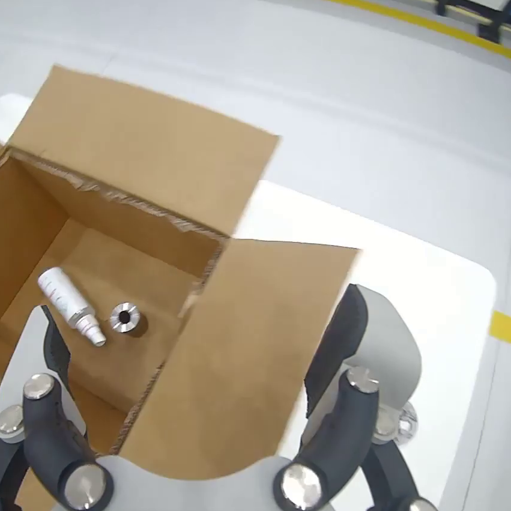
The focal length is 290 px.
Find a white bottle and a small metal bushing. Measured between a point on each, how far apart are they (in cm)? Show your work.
White bottle: pixel (54, 281), depth ≈ 39.9 cm
Small metal bushing: pixel (126, 319), depth ≈ 37.6 cm
Difference across the image ≈ 11.8 cm
Depth difference = 39.9 - 37.6 = 2.3 cm
Total distance = sqrt(difference across the image^2 + depth difference^2) = sqrt(11.8^2 + 2.3^2) = 12.0 cm
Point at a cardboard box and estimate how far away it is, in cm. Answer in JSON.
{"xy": [126, 187], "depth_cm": 30.4}
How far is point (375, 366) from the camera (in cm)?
7.8
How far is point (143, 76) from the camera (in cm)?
147.6
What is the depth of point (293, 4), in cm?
162.9
